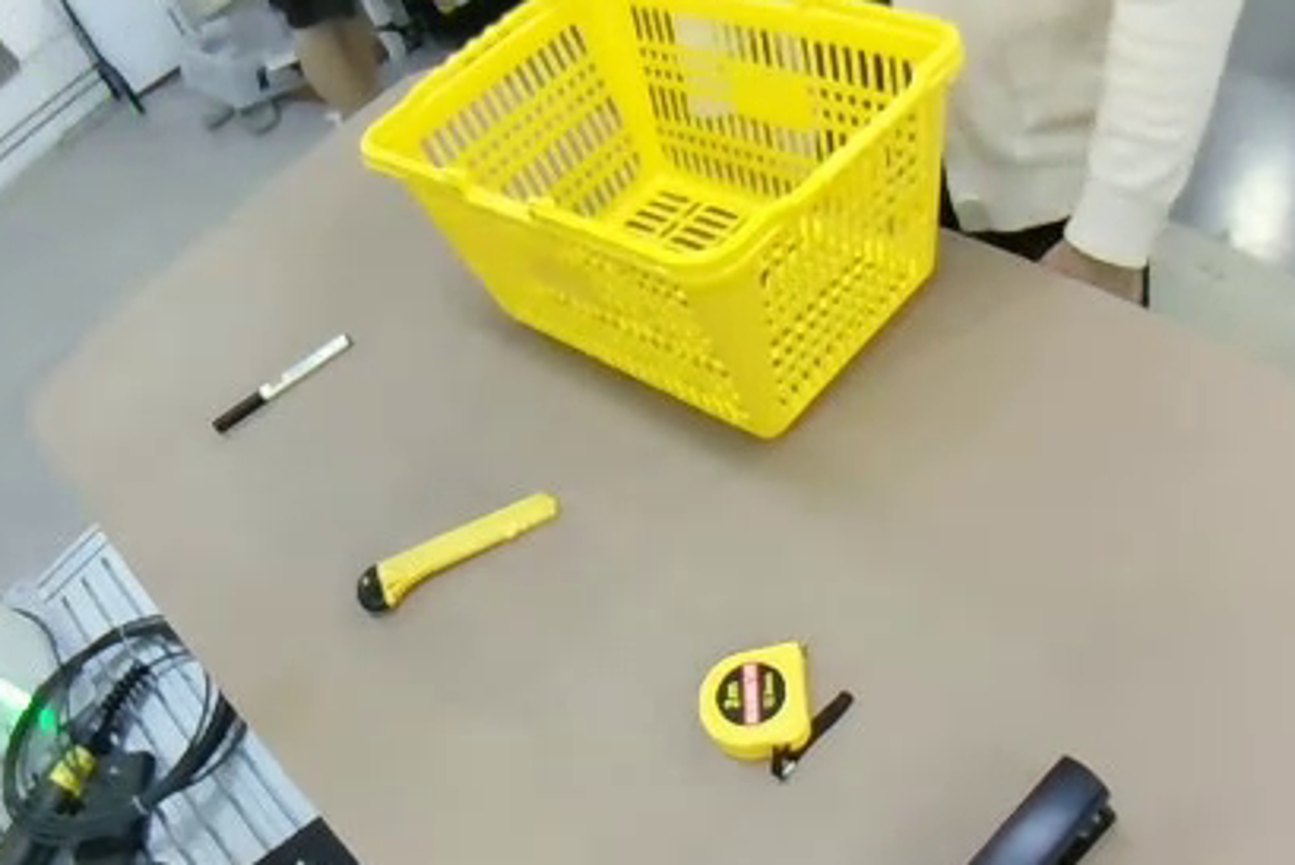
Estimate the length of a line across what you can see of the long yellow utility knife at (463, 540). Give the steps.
Real span ~ 14.0 cm
Edges: (359, 600), (543, 495)
Span in the image = sqrt((543 - 359)**2 + (600 - 495)**2) = 212 px
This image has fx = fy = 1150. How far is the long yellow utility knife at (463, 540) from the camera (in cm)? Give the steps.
Depth = focal length * real span / span in the image = 1150 * 14.0 / 212 = 75.9 cm
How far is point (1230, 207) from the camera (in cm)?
197.4
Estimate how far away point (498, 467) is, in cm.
79.7
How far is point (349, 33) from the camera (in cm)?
237.5
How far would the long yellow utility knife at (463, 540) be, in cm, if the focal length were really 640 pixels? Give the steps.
Depth = focal length * real span / span in the image = 640 * 14.0 / 212 = 42.3 cm
